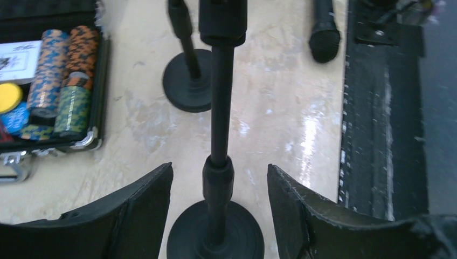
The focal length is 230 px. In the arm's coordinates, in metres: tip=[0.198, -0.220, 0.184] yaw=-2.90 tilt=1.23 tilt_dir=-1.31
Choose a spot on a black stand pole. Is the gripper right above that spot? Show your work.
Black stand pole: at (186, 78)
Spot straight below the gripper: (221, 173)
Offset right in the picture ≈ -0.070 m
Offset up in the picture ≈ 0.176 m
Picture right, in the arm's axes = (cos(yaw), sin(yaw)) = (cos(-2.90), sin(-2.90)) = (-0.971, -0.239)
Picture up, in the arm's axes = (-sin(yaw), cos(yaw)) = (0.239, -0.971)
Move = offset right × picture right + offset up × picture up = -0.070 × (-0.971, -0.239) + 0.176 × (0.239, -0.971) = (0.110, -0.154) m
Target = tip + move = (0.198, -0.220) + (0.110, -0.154) = (0.308, -0.374) m
Length of the move = √(0.110² + (-0.154)²) = 0.189 m
Lined up (within 0.02 m)? 0.189 ≥ 0.02, so no
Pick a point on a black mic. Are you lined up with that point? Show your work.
Black mic: at (326, 37)
Spot straight below the gripper: (221, 173)
Offset right in the picture ≈ 0.144 m
Offset up in the picture ≈ 0.229 m
Picture right, in the arm's axes = (cos(yaw), sin(yaw)) = (cos(-2.90), sin(-2.90)) = (-0.971, -0.239)
Picture up, in the arm's axes = (-sin(yaw), cos(yaw)) = (0.239, -0.971)
Move = offset right × picture right + offset up × picture up = 0.144 × (-0.971, -0.239) + 0.229 × (0.239, -0.971) = (-0.085, -0.257) m
Target = tip + move = (0.198, -0.220) + (-0.085, -0.257) = (0.113, -0.477) m
Length of the move = √((-0.085)² + (-0.257)²) = 0.271 m
Lined up (within 0.02 m)? 0.271 ≥ 0.02, so no
